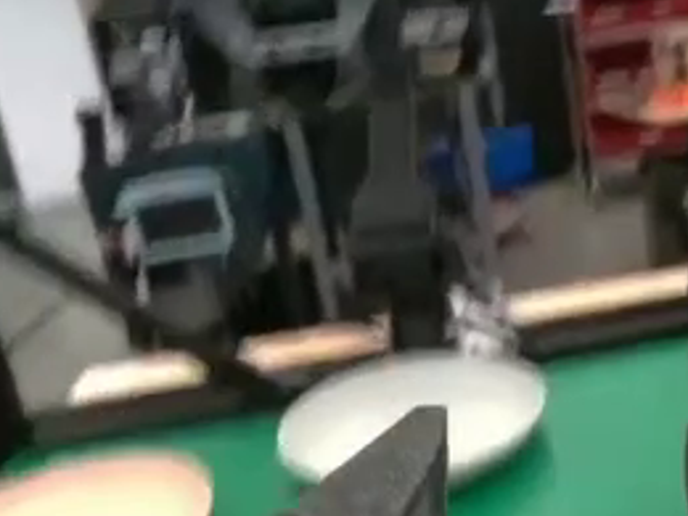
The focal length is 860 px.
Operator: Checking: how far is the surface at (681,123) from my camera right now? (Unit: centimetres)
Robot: 268.6 centimetres
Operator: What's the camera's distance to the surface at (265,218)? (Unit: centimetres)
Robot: 266.0 centimetres
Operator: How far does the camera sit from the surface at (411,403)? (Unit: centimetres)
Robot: 65.8 centimetres
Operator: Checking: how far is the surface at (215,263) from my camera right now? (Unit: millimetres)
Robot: 2672 millimetres
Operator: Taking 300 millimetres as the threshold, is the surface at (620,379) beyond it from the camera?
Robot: Yes
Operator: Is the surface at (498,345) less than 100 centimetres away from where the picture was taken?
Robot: Yes
